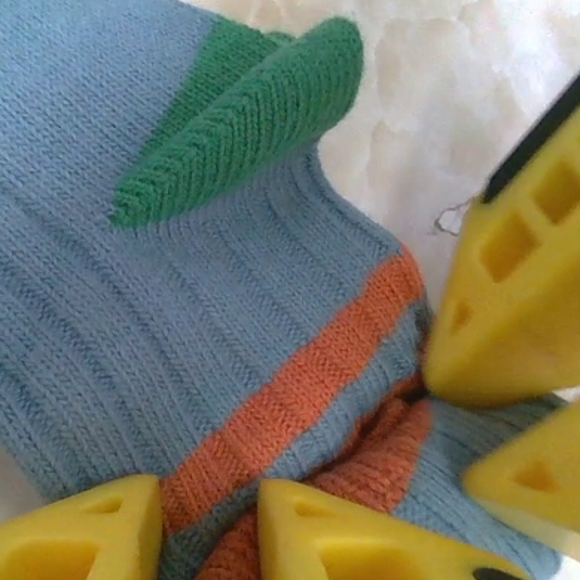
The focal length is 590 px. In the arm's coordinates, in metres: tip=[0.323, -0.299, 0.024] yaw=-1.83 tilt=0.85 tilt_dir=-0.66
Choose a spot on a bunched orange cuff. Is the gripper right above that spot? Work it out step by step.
Bunched orange cuff: pixel (362, 452)
Going straight down, the gripper lands at: (207, 507)
Gap right in the image ≈ 0.026 m
Gap up in the image ≈ 0.009 m
Image right, in the arm's axes = (cos(yaw), sin(yaw)) = (cos(-1.83), sin(-1.83)) = (-0.256, -0.967)
Image up, in the arm's axes = (-sin(yaw), cos(yaw)) = (0.967, -0.256)
Move = gap right × image right + gap up × image up = 0.026 × (-0.256, -0.967) + 0.009 × (0.967, -0.256) = (0.002, -0.027) m
Goal = tip + move = (0.323, -0.299) + (0.002, -0.027) = (0.325, -0.326) m
Length of the move = √(0.002² + (-0.027)²) = 0.027 m
Lined up (within 0.02 m)? 0.027 ≥ 0.02, so no
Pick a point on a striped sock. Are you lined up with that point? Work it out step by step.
Striped sock: pixel (21, 213)
Going straight down, the gripper lands at: (207, 507)
Gap right in the image ≈ -0.034 m
Gap up in the image ≈ 0.045 m
Image right, in the arm's axes = (cos(yaw), sin(yaw)) = (cos(-1.83), sin(-1.83)) = (-0.256, -0.967)
Image up, in the arm's axes = (-sin(yaw), cos(yaw)) = (0.967, -0.256)
Move = gap right × image right + gap up × image up = -0.034 × (-0.256, -0.967) + 0.045 × (0.967, -0.256) = (0.052, 0.021) m
Goal = tip + move = (0.323, -0.299) + (0.052, 0.021) = (0.375, -0.278) m
Length of the move = √(0.052² + 0.021²) = 0.056 m
Lined up (within 0.02 m)? 0.056 ≥ 0.02, so no
